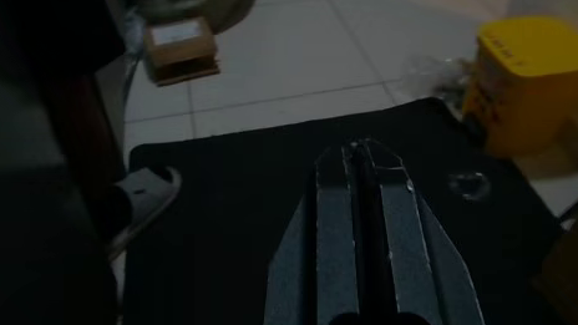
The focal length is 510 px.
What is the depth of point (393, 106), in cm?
143.7
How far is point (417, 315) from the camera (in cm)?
6.7
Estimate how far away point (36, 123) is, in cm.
65.7
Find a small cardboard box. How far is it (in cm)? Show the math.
Position in the image: (180, 47)
Edges: (147, 57), (215, 44)
Span in pixels = sqrt((215 - 147)**2 + (57 - 44)**2) = 69 px
True span ~ 20.2 cm
Distance = focal length * true span / span in pixels = 510 * 20.2 / 69 = 149.3 cm
